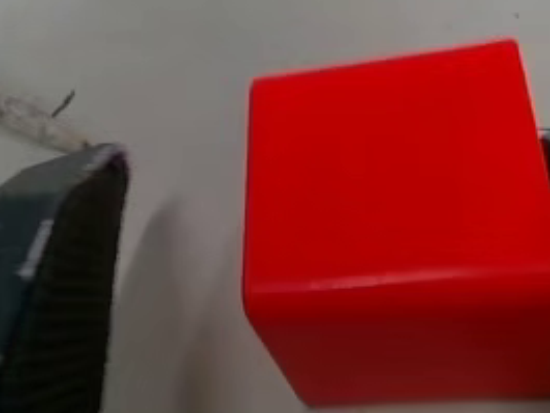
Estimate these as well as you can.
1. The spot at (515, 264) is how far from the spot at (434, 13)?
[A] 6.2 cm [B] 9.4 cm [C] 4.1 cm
A
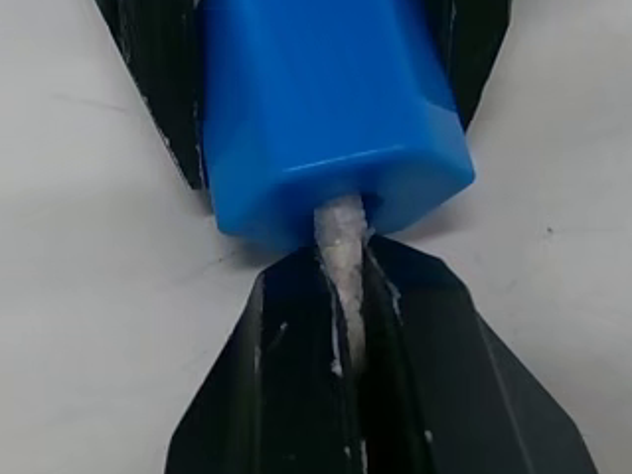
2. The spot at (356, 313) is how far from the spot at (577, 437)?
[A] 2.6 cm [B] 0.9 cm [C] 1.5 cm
A
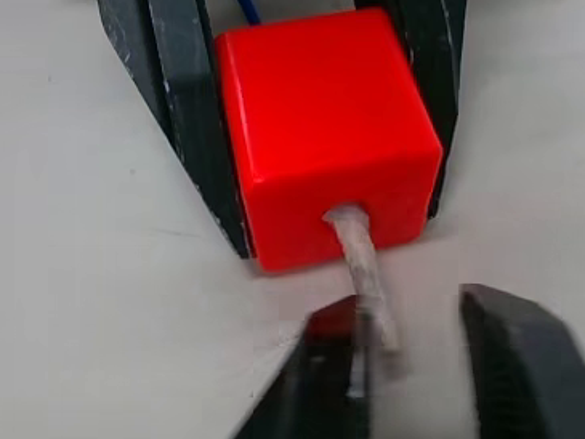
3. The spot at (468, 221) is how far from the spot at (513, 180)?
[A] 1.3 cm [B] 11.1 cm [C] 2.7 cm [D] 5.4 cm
A
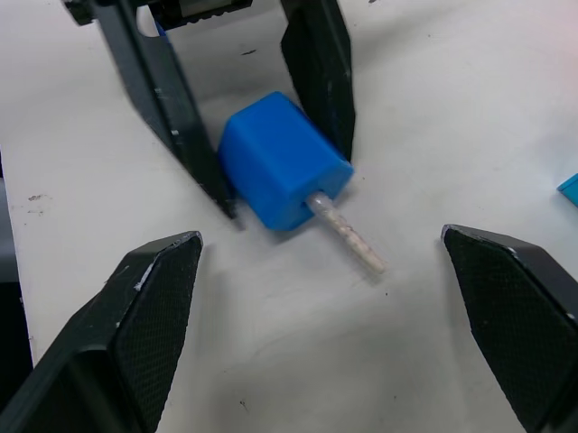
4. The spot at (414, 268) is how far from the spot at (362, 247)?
1.9 cm.
